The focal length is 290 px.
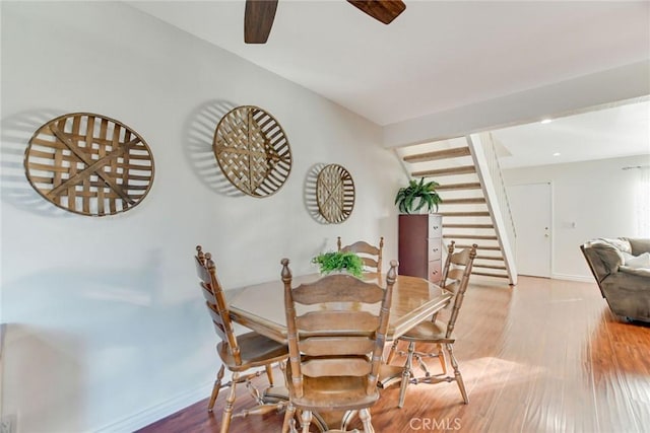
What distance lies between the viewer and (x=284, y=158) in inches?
98.6

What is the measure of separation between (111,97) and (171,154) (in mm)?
418

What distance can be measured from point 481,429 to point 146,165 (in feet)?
8.09

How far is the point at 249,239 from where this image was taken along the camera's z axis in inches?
89.8

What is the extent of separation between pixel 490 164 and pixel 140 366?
4.49m

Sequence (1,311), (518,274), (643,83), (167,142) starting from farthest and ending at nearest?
(518,274) → (643,83) → (167,142) → (1,311)

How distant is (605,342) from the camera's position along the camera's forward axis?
2799 millimetres

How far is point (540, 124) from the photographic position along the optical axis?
3.74 metres

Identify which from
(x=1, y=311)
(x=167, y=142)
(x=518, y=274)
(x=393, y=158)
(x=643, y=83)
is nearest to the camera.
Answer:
(x=1, y=311)

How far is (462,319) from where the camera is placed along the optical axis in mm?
3492

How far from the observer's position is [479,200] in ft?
13.4

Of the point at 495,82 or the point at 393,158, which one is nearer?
the point at 495,82

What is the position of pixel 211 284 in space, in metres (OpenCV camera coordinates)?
(-0.56, 0.34, 1.43)

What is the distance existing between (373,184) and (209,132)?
221 cm

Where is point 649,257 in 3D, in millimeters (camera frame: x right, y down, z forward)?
(4171, 522, 3709)

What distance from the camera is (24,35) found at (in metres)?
1.38

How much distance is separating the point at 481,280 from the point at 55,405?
20.2 feet

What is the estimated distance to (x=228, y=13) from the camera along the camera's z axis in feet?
5.81

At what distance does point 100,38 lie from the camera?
5.26 ft

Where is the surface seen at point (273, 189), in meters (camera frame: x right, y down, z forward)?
(-0.43, -0.23, 2.45)

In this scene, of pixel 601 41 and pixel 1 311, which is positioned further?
pixel 601 41

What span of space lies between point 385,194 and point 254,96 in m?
2.21

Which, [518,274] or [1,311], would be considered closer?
[1,311]
